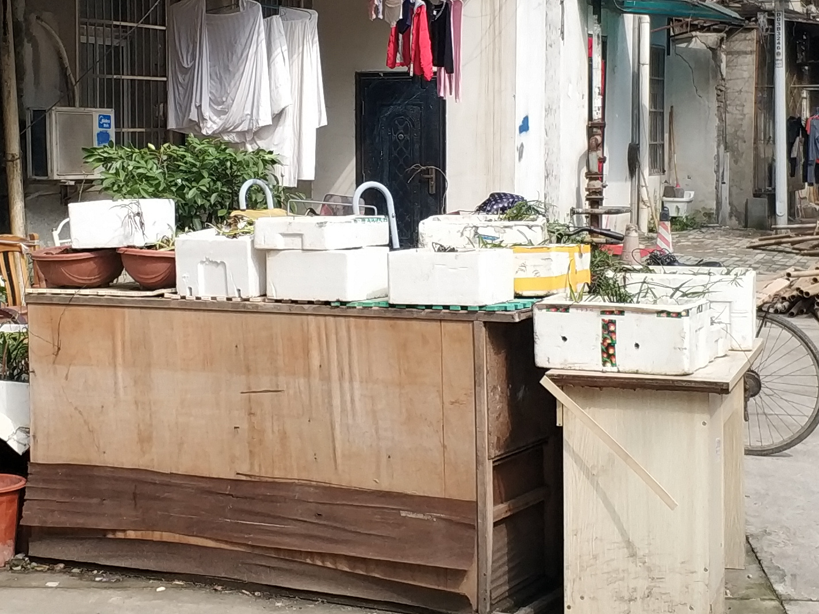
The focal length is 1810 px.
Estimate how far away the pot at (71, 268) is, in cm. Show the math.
Endpoints: (34, 268), (121, 268)
Physical span: about 32.9 cm
Span in the image = 121 - 34 = 87 px
Distance from the camera = focal length * physical span / span in the image = 1810 * 32.9 / 87 = 684.5 cm
